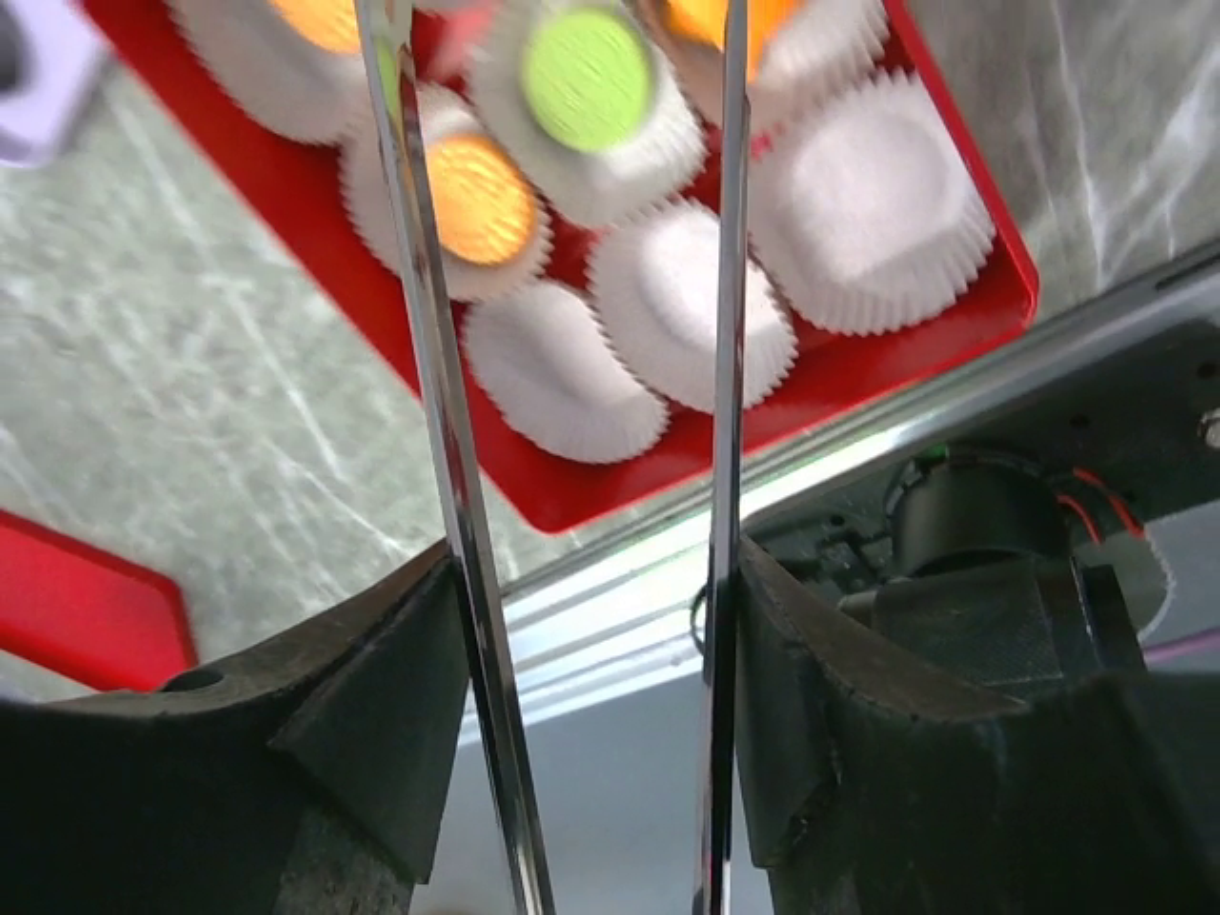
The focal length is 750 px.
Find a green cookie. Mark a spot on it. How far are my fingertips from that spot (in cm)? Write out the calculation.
Where the fingertips would meet: pixel (597, 546), depth ≈ 14.9 cm
Green cookie: pixel (586, 67), depth ≈ 24.9 cm
Ahead = object depth - fingertip depth = 24.9 - 14.9 = 10.0 cm
Right of the fingertips ≈ -0.7 cm
Down from the fingertips ≈ -14.7 cm
Total distance = √(ahead² + right² + down²) = √(10.0² + (-0.7)² + (-14.7)²) = 17.8 cm
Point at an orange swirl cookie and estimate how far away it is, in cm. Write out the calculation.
Position in the image: (481, 191)
Edges: (471, 136), (495, 264)
Apparent size = √((495 - 471)² + (264 - 136)²) = 130 px
Physical size ≈ 4.7 cm
Depth = focal length × physical size / apparent size = 750 × 4.7 / 130 = 27.1 cm
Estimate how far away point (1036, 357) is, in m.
0.271
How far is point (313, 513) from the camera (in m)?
0.442
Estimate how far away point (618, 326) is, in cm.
28.9
